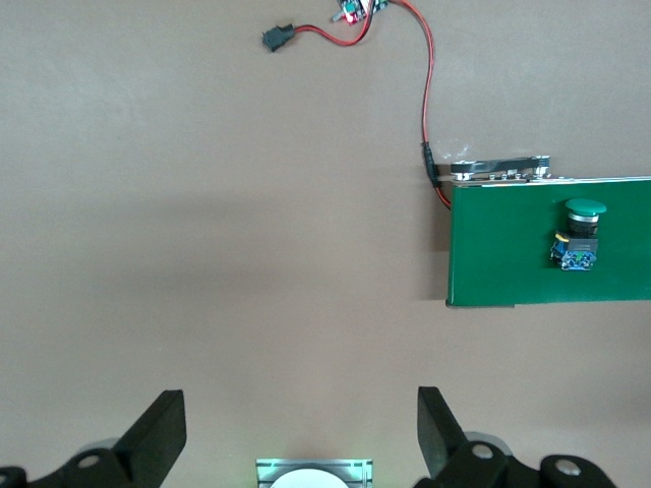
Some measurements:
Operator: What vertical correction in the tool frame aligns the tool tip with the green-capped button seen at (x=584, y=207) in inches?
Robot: 3.3 in up in the tool frame.
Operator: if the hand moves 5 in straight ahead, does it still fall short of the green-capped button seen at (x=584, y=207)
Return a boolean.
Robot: True
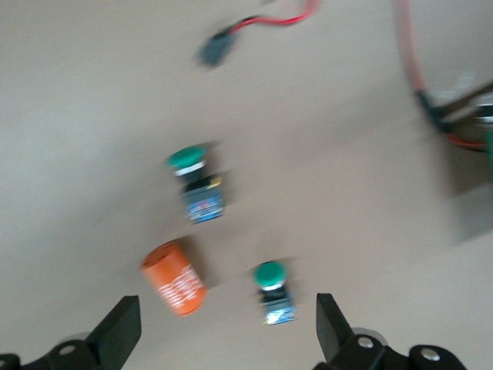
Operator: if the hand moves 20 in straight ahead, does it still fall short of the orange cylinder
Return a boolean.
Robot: False
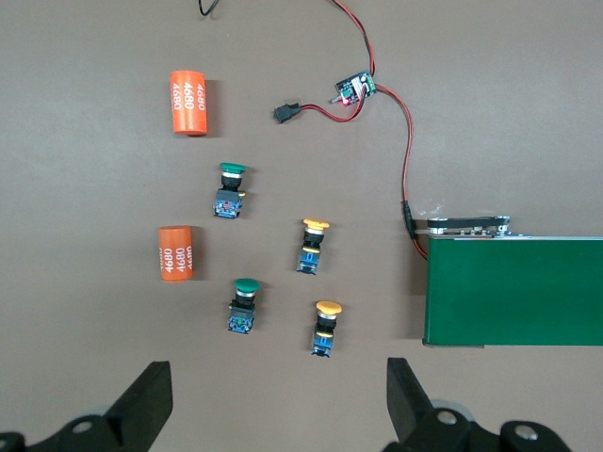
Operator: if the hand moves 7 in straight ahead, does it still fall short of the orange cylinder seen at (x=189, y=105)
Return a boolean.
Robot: True
